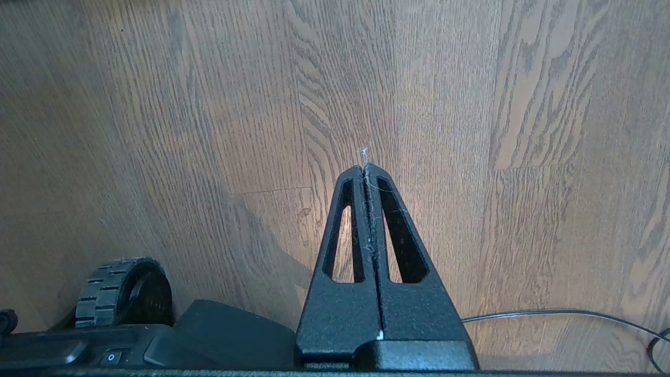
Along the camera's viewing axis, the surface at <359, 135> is 18 in out.
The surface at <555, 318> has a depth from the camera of 23 in.
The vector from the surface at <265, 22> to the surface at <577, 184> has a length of 19 in.
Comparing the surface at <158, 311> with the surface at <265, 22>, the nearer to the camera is the surface at <265, 22>.
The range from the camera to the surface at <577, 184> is 19 in.
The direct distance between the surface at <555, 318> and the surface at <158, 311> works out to 25 in.
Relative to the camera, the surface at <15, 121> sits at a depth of 18 in.
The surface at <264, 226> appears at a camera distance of 20 in.
